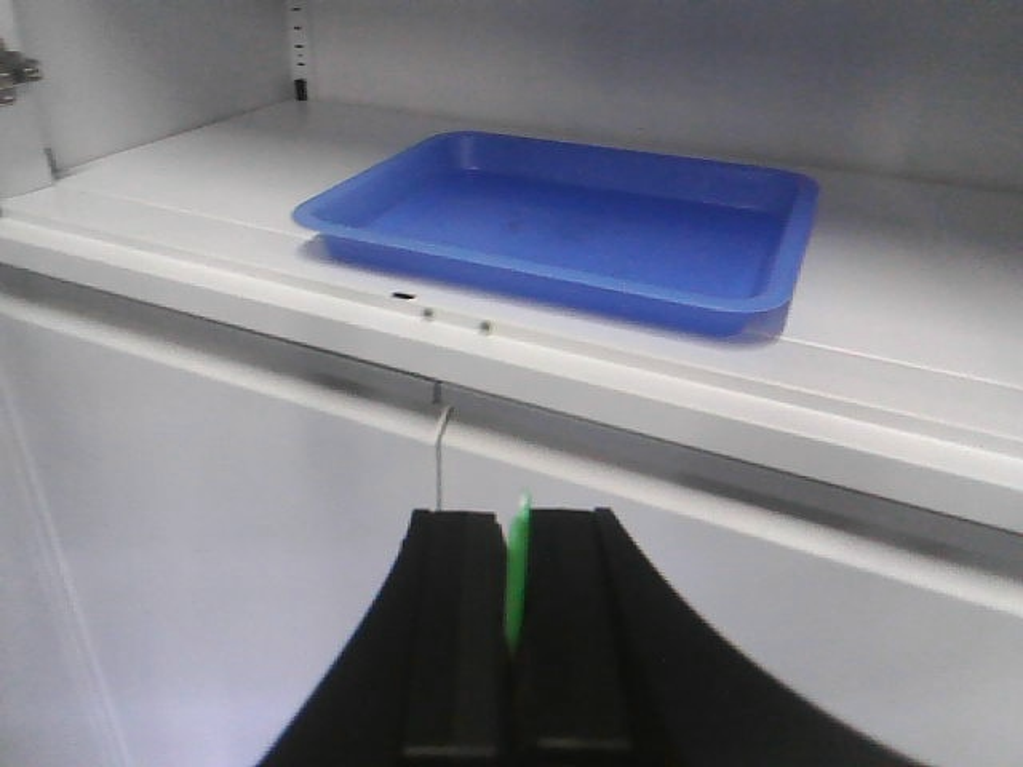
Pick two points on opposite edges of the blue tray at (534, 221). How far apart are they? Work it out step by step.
Real size ≈ 32.9 cm
Edge pixels: (325, 192), (801, 260)
Size in pixels = √((801 − 325)² + (260 − 192)²) = 481 px
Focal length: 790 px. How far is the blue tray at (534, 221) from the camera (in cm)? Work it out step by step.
Distance from the camera = focal length × real size / size in pixels = 790 × 32.9 / 481 = 54.0 cm
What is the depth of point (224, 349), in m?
0.548
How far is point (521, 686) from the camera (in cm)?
7.8
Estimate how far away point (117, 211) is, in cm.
61.9
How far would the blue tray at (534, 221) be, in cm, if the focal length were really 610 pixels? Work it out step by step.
Distance from the camera = focal length × real size / size in pixels = 610 × 32.9 / 481 = 41.7 cm
